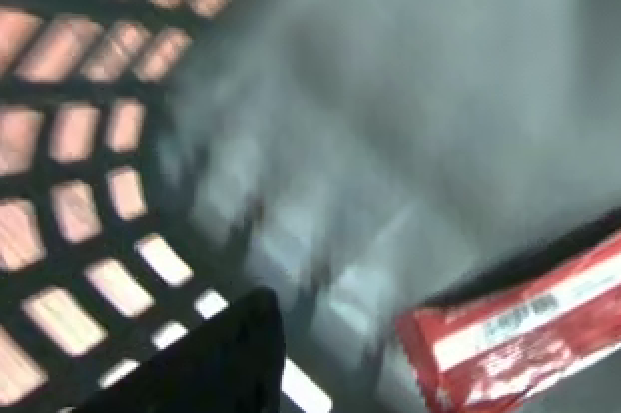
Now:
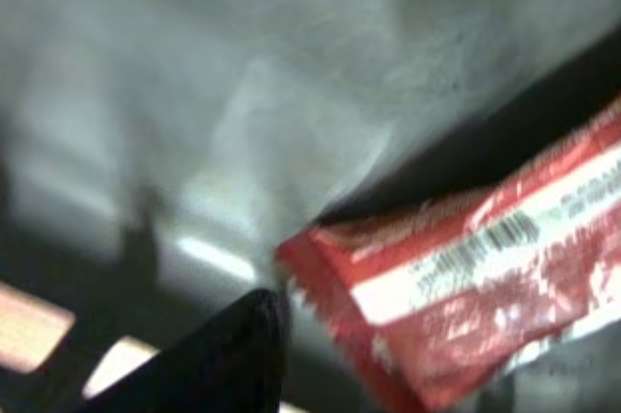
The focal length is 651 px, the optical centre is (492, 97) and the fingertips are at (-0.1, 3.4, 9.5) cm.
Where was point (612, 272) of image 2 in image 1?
[595, 333]
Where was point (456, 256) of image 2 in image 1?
[511, 316]
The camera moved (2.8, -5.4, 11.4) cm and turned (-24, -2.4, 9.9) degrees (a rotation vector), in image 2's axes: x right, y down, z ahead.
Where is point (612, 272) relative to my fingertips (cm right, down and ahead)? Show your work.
In image 1: (595, 333)
Lens distortion: small
With the camera's turn undone = (595, 333) rotated by (24, 2.4, -9.9) degrees = (632, 30)
Disparity in y = 30 - 272 = -242 px
Pixels from centre = 30 - 97 = -67 px
Depth = (focal length * move down - pixels from centre * move ahead) / disparity = (651 * (-5.4) - (-67) * 11.4) / (-242) = (-3515.4 - (-763.8)) / (-242) = -2751.6 / (-242) = 11.4 cm
Right of the camera = (x - centre x) * depth / focal length = (612 - 492) * 11.4 / 651 = 2.1 cm
Down from the camera = (y - centre y) * depth / focal length = (272 - 97) * 11.4 / 651 = 3.1 cm
Offset = (right, down, depth) - fingertips = (2.1, 3.1, 11.4) - (-0.1, 3.4, 9.5) = (2.2, -0.3, 1.9) cm
Between the fingers? no
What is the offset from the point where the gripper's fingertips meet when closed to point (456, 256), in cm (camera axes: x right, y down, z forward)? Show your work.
In image 1: (511, 316)
Lens distortion: small
With the camera's turn undone = (511, 316) rotated by (24, 2.4, -9.9) degrees = (550, 28)
Disparity in y = 28 - 256 = -228 px
Pixels from centre = 28 - 97 = -69 px
Depth = (focal length * move down - pixels from centre * move ahead) / disparity = (651 * (-5.4) - (-69) * 11.4) / (-228) = (-3515.4 - (-786.6)) / (-228) = -2728.8 / (-228) = 12.0 cm
Right of the camera = (x - centre x) * depth / focal length = (456 - 492) * 12.0 / 651 = -0.7 cm
Down from the camera = (y - centre y) * depth / focal length = (256 - 97) * 12.0 / 651 = 2.9 cm
Offset = (right, down, depth) - fingertips = (-0.7, 2.9, 12.0) - (-0.1, 3.4, 9.5) = (-0.6, -0.5, 2.5) cm
Between the fingers? no
